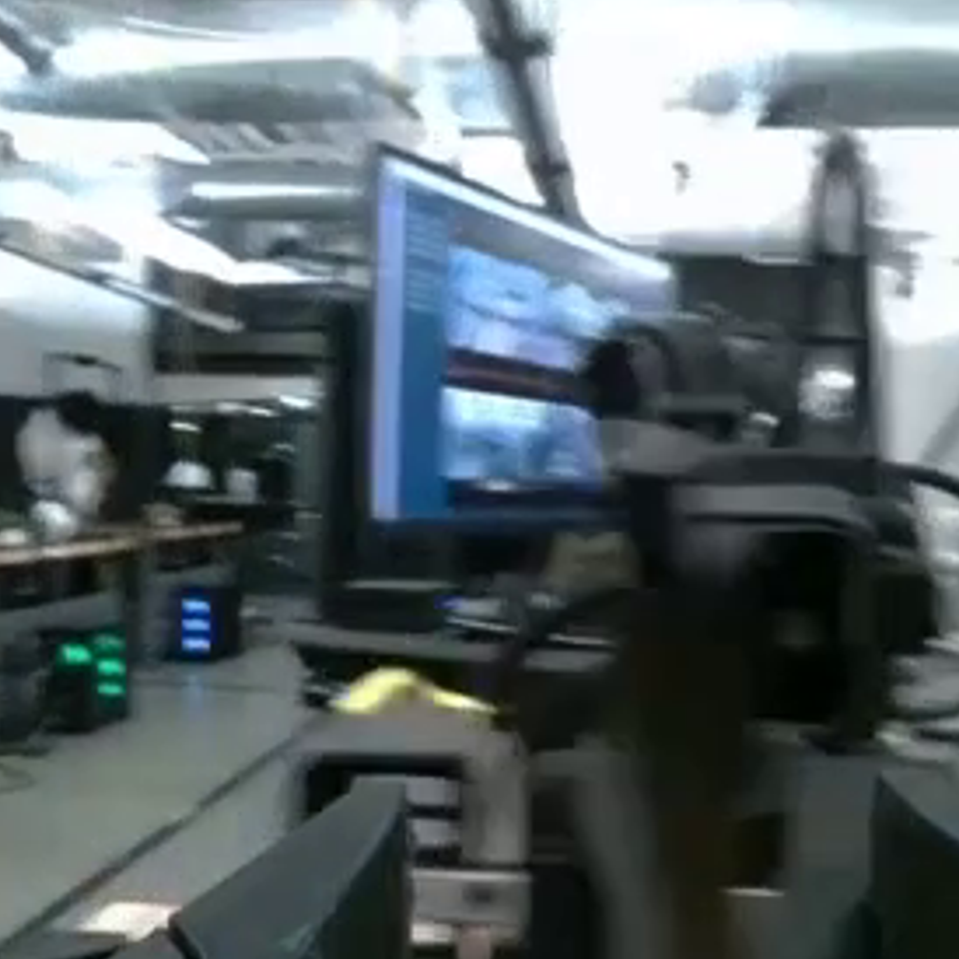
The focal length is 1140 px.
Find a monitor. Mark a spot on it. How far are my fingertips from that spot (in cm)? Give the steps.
Where the fingertips would meet: pixel (632, 812), depth ≈ 11.0 cm
Monitor: pixel (498, 285), depth ≈ 138.3 cm
Forward = object depth - fingertip depth = 138.3 - 11.0 = 127.3 cm
Right of the fingertips ≈ -4.5 cm
Down from the fingertips ≈ -42.0 cm
Straight-line distance = √(forward² + right² + down²) = √(127.3² + (-4.5)² + (-42.0)²) = 134.1 cm
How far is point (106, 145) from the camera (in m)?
5.416
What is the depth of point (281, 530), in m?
5.900
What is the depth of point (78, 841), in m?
3.484
